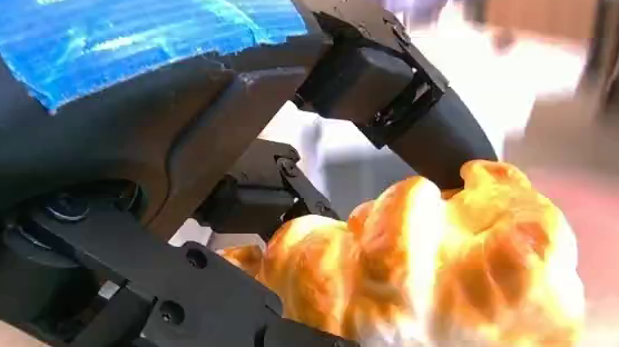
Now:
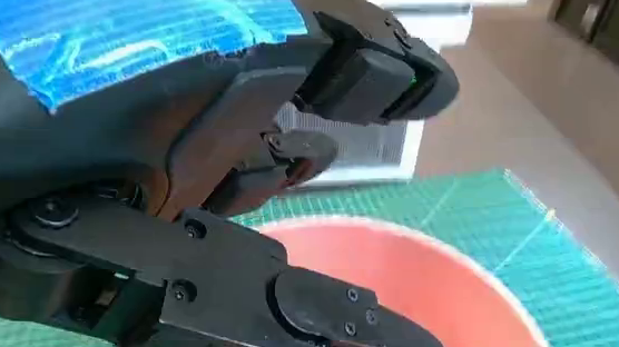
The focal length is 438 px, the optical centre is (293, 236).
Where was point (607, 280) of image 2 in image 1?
out of view
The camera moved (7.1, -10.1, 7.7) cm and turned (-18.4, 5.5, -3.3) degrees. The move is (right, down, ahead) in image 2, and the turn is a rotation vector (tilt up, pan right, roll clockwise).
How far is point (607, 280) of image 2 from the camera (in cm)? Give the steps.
Same point in image 1: out of view, so can't triangulate
Depth ≈ 35.8 cm
